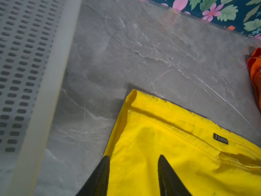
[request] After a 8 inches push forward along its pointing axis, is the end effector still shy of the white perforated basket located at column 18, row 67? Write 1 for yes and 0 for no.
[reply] 0
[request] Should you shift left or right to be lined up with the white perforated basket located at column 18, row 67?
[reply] left
